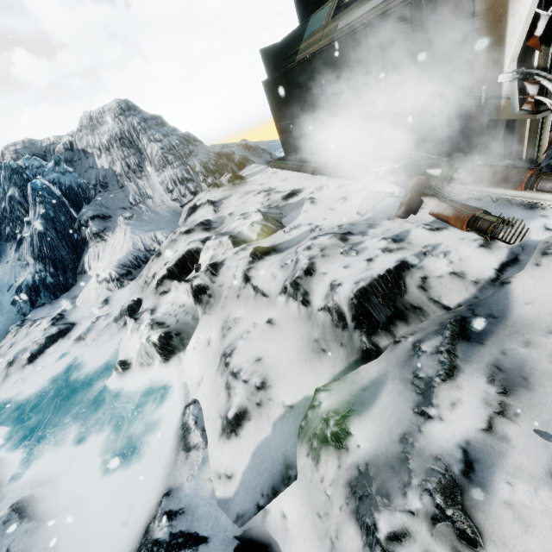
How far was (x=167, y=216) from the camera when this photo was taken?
11.8 metres

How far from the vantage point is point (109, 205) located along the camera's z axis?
12281 mm

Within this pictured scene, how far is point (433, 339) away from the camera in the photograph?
107 inches

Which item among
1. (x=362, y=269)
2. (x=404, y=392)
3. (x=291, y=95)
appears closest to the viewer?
(x=404, y=392)

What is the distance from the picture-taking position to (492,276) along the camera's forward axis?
3.25 meters

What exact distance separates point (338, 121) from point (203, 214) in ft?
16.4

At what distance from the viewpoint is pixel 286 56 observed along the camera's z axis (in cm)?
910

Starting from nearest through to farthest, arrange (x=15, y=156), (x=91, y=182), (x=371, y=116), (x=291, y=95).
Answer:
(x=371, y=116)
(x=291, y=95)
(x=91, y=182)
(x=15, y=156)

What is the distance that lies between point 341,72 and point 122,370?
8190 millimetres

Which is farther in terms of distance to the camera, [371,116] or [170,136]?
[170,136]

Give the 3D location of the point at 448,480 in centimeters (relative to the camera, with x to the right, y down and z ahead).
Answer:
(113, 133, 180)

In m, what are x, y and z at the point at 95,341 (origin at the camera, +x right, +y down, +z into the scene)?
(-4.47, 1.63, 6.83)

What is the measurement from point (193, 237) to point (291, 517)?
6.77 meters

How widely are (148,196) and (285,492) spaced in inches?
502

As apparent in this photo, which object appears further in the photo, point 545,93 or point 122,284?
point 122,284

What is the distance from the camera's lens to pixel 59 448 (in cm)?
479

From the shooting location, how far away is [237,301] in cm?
493

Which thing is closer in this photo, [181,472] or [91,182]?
[181,472]

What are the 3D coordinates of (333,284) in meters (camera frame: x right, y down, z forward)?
(0.73, 0.10, 3.51)

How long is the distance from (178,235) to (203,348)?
4.56 meters

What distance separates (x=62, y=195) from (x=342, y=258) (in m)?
13.1

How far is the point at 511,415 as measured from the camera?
205 cm

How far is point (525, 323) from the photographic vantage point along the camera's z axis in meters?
2.68
